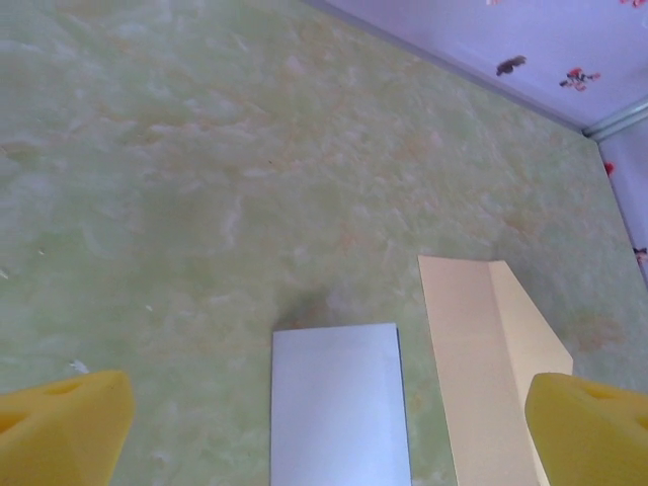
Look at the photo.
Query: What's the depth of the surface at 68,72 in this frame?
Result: About 10.0 inches.
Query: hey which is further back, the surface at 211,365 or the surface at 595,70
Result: The surface at 595,70.
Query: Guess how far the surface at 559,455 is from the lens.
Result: About 3.3 inches.
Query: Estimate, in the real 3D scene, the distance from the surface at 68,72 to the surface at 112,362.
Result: About 7.3 inches.
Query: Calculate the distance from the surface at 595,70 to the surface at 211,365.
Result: About 27.6 inches.
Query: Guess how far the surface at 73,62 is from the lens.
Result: About 10.2 inches.
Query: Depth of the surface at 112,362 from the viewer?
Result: About 8.6 inches.
